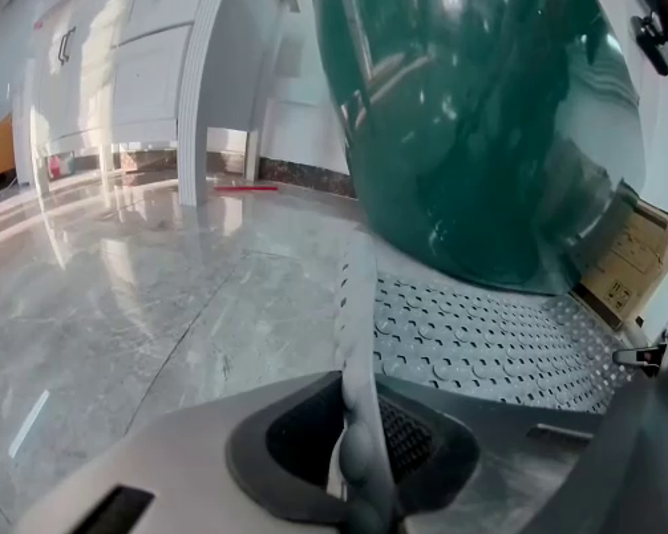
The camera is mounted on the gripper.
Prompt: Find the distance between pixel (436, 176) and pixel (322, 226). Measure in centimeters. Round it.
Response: About 28 cm apart.

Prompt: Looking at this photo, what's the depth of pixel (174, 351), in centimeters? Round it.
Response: Roughly 16 cm.

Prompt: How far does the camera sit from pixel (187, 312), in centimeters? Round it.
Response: Maybe 20 cm.

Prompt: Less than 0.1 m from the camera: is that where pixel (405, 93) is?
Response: No.

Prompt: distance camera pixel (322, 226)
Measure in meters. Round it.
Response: I'd say 0.49 m.

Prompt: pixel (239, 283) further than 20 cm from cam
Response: Yes.

